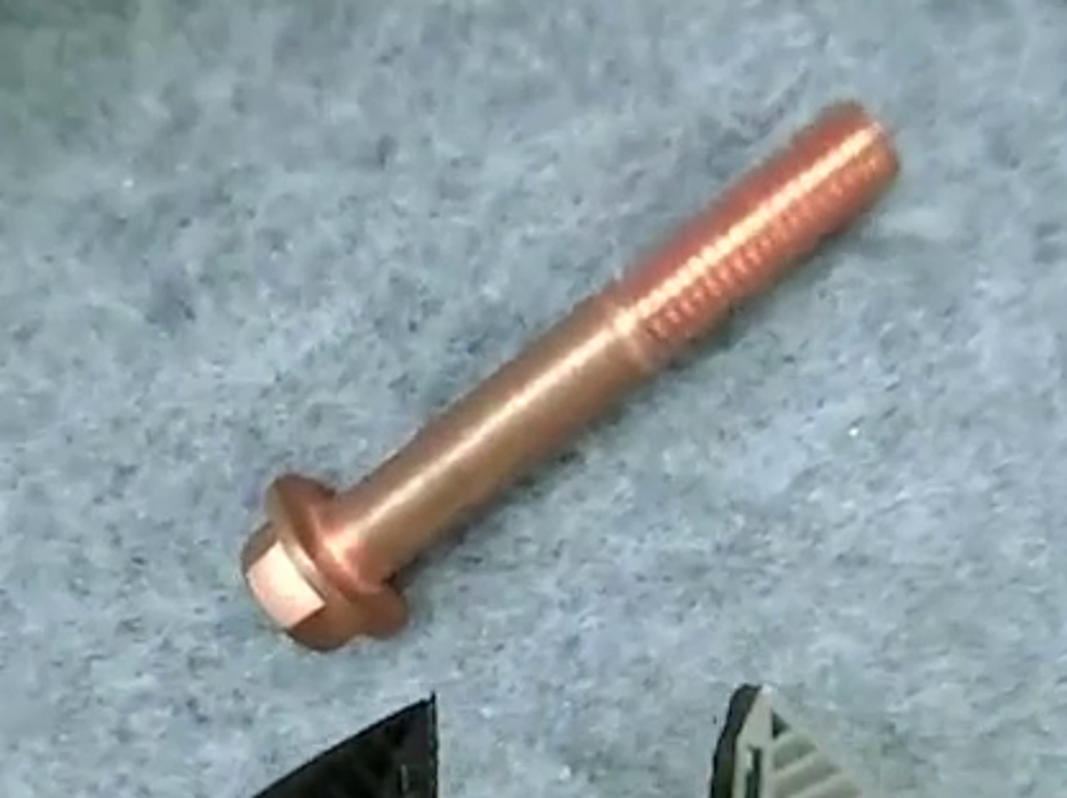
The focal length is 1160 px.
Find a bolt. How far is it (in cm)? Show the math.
Pixel: (569, 369)
Edges: (270, 615), (845, 102)
Apparent span = √((845 − 270)² + (615 − 102)²) = 771 px
True span ≈ 7.1 cm
Depth = focal length × true span ÷ apparent span = 1160 × 7.1 ÷ 771 = 10.7 cm
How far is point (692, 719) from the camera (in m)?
0.137
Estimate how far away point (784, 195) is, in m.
0.102
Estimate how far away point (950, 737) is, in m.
0.139
